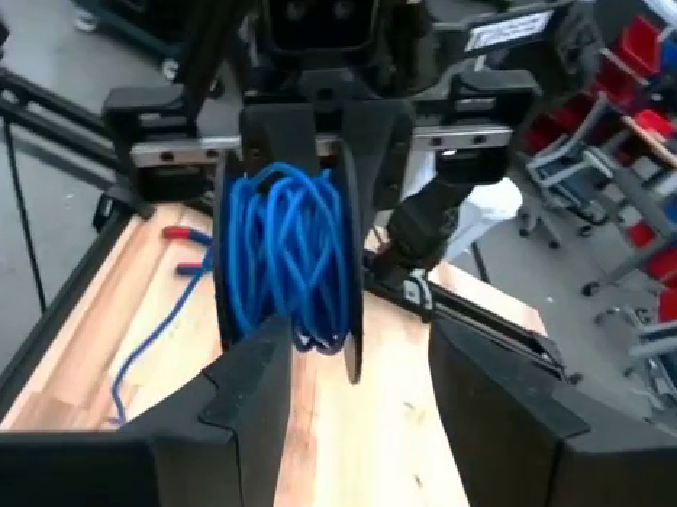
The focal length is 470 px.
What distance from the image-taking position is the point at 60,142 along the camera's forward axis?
0.568 metres

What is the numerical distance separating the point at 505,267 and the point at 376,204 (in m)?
2.980

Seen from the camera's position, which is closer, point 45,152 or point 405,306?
point 405,306

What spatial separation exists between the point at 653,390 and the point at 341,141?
7.615ft

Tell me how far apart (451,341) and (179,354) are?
1.390ft

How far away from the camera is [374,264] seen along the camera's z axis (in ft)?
2.336

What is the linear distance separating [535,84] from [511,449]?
177 millimetres

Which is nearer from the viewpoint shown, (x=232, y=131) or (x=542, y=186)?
(x=232, y=131)

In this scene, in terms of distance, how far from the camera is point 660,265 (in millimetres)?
3174

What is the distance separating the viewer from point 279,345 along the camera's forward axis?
8.6 cm

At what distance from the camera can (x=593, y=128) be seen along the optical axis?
3.518m

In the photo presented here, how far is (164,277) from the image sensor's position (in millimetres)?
520

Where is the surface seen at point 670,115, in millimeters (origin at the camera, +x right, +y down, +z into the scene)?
(2790, -1166, 4035)

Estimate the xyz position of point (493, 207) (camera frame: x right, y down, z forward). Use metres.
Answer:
(0.585, -0.173, 1.801)

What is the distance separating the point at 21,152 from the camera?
4.973ft

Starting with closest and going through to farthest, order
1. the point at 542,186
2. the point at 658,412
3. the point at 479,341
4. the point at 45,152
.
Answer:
the point at 479,341 → the point at 45,152 → the point at 658,412 → the point at 542,186

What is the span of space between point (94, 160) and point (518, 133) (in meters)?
0.534

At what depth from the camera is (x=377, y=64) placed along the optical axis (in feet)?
0.636

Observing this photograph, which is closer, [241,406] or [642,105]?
[241,406]

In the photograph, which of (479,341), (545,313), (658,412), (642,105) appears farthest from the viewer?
(642,105)

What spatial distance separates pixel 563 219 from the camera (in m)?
4.217

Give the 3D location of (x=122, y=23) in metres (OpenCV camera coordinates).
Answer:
(-1.037, -1.102, 2.196)

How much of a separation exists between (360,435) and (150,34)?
2.347 m
